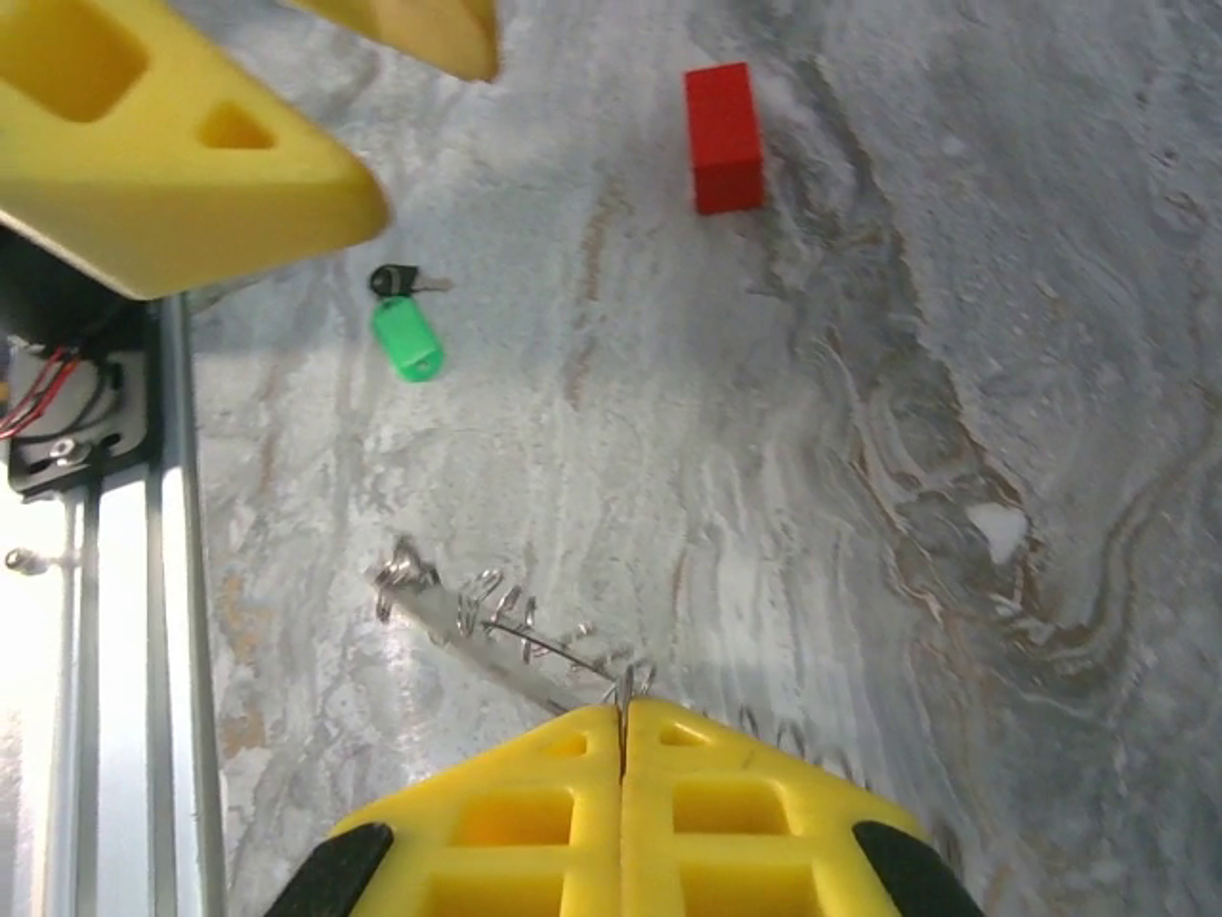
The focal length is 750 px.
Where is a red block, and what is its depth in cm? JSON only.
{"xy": [722, 128], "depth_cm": 31.7}
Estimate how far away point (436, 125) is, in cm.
39.3
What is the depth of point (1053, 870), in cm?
21.4
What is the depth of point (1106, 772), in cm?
22.1
